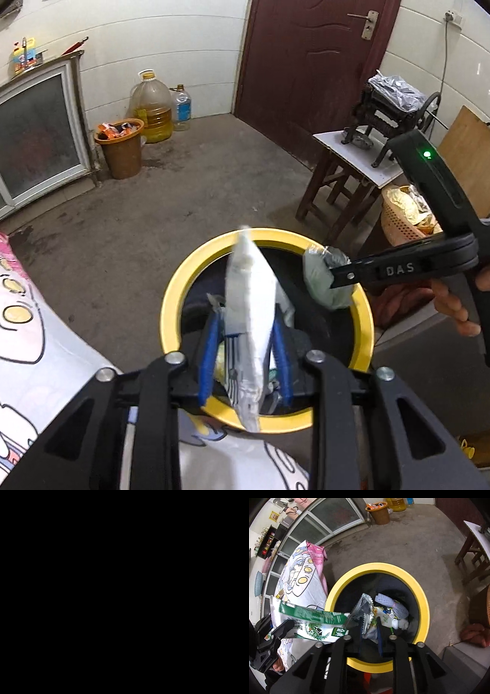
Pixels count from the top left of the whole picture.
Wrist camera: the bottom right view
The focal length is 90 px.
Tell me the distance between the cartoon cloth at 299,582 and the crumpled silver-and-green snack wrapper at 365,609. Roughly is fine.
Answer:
About 39 cm
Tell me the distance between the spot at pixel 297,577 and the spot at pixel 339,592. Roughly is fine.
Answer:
About 27 cm
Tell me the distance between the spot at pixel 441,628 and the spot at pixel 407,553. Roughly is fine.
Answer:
About 66 cm
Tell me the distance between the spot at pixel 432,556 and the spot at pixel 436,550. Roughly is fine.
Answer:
About 10 cm
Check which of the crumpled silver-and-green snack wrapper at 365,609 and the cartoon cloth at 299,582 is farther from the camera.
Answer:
The cartoon cloth
